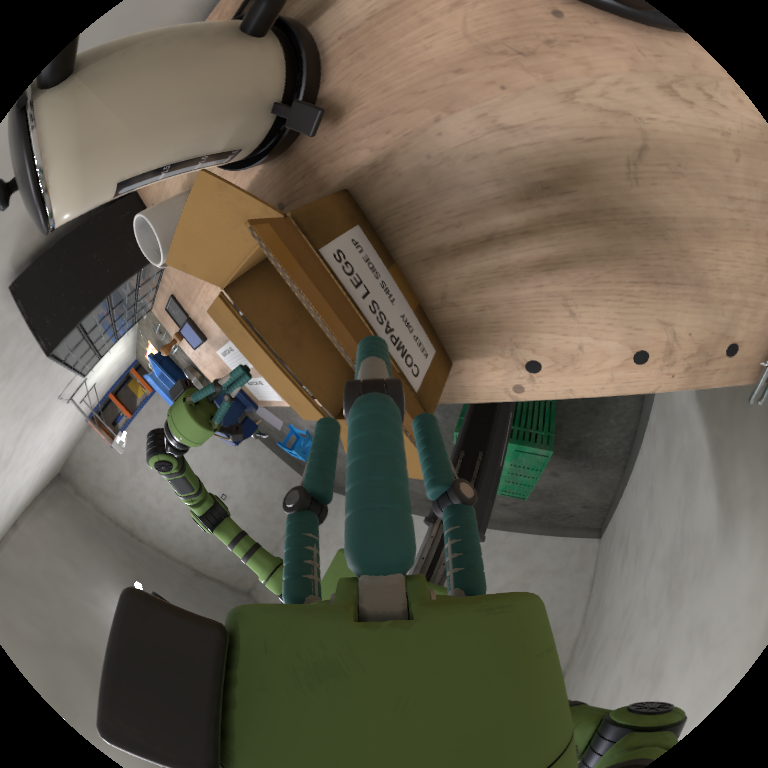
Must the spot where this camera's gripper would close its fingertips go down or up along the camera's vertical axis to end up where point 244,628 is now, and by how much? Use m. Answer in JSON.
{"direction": "down", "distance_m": 0.028}

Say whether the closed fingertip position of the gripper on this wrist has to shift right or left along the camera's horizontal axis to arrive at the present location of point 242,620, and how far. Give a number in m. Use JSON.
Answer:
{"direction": "left", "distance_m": 0.022}

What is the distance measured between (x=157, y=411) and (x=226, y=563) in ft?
8.632

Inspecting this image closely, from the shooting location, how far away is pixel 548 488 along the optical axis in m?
1.921

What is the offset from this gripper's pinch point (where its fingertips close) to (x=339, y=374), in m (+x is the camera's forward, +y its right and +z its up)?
(0.244, -0.057, 0.028)

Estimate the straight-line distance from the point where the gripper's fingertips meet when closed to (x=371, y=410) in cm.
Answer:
6.6

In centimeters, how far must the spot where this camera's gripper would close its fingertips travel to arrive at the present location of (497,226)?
17.5

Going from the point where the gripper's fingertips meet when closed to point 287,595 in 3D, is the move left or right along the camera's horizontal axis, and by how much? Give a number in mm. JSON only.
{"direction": "left", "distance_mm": 28}

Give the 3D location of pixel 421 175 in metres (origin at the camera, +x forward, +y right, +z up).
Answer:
(0.176, 0.030, 0.164)

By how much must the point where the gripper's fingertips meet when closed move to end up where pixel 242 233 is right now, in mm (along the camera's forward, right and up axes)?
(45, -106, 132)

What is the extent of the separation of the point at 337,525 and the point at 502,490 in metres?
3.298

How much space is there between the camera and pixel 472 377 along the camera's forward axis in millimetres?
317

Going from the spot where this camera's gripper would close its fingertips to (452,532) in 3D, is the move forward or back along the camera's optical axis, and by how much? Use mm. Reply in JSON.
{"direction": "back", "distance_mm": 39}

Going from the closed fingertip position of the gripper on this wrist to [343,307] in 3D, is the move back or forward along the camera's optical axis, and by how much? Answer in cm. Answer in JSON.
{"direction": "forward", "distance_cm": 4.5}

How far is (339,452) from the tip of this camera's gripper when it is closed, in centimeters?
320.6

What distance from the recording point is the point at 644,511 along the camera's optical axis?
0.816 m

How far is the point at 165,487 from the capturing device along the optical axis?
2898mm

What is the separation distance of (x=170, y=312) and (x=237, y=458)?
3.978m

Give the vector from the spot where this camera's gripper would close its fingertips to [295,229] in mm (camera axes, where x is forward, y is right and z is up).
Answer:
(29, -55, 119)

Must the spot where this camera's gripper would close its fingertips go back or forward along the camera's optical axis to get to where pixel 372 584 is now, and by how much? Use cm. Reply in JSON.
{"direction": "back", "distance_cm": 9.3}
